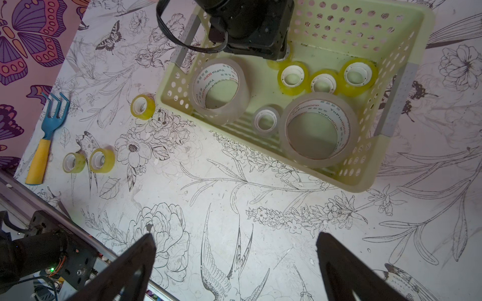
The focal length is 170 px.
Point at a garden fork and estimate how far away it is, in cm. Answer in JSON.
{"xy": [51, 123], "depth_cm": 41.9}
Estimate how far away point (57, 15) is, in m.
0.472
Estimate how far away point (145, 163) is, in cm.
34.2
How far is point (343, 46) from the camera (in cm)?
26.7
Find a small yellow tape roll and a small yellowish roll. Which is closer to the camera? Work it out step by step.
Small yellow tape roll: at (143, 104), depth ≈ 36.1 cm
Small yellowish roll: at (359, 66), depth ≈ 25.5 cm
Compare the depths: 25.5 < 36.1
Answer: small yellowish roll
